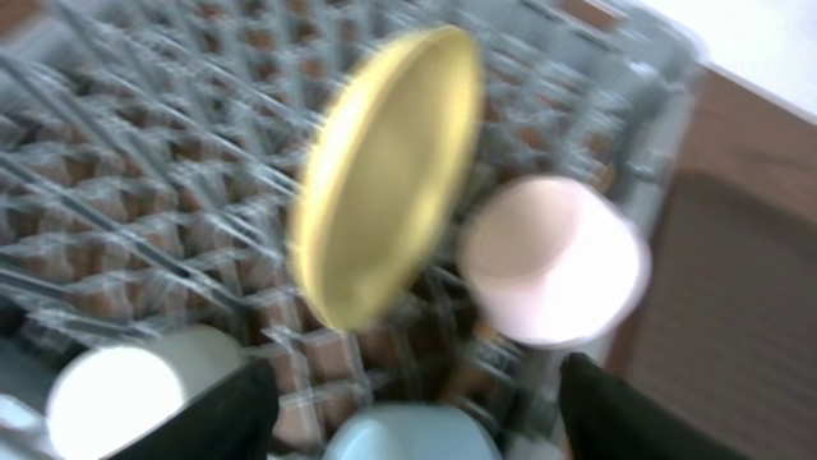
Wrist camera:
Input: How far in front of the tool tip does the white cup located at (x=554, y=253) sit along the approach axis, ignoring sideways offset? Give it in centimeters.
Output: 14.5 centimeters.
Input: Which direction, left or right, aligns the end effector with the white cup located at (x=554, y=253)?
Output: Right.
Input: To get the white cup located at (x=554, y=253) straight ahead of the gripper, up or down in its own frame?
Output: Down.
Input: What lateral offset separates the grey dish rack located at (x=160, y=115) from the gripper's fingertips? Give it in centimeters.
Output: 21.4 centimeters left.
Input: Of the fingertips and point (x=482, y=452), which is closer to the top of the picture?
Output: The fingertips.
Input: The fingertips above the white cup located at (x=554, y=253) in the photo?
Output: No.
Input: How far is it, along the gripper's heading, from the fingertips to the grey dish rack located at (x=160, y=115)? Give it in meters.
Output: 0.286 meters.
